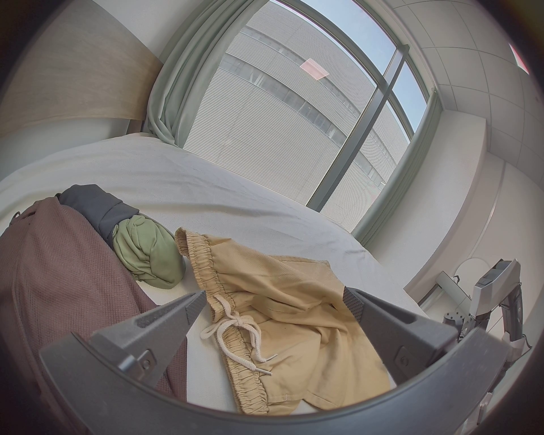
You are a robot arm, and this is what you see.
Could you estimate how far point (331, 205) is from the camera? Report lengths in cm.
147.9 cm.
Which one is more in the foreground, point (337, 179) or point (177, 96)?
Point (177, 96).
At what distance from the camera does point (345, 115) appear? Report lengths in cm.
113.7 cm.
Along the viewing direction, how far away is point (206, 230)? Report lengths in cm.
32.3 cm.
